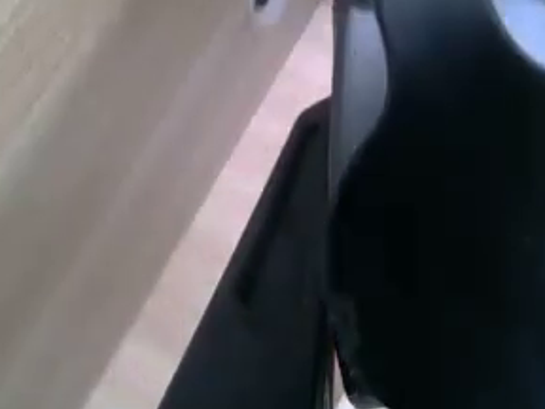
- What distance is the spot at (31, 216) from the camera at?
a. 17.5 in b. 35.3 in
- a
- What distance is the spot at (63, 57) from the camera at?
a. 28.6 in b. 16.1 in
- b
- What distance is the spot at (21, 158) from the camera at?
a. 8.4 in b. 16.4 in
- b
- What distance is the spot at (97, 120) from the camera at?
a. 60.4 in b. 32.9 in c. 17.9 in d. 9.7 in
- c
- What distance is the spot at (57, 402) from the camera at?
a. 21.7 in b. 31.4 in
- a
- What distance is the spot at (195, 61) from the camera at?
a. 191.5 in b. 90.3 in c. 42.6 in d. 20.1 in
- d
